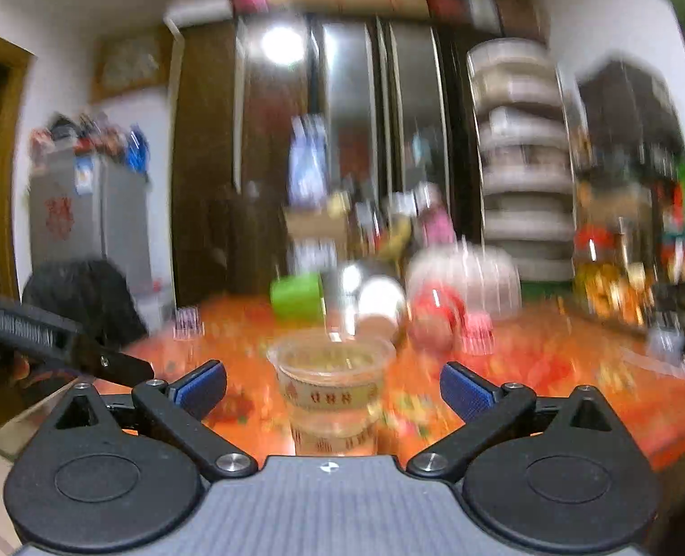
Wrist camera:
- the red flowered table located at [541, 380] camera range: 11.3 in
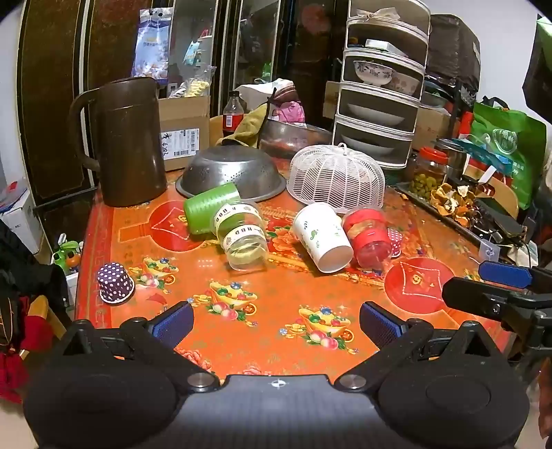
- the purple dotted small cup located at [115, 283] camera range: 10.1 in
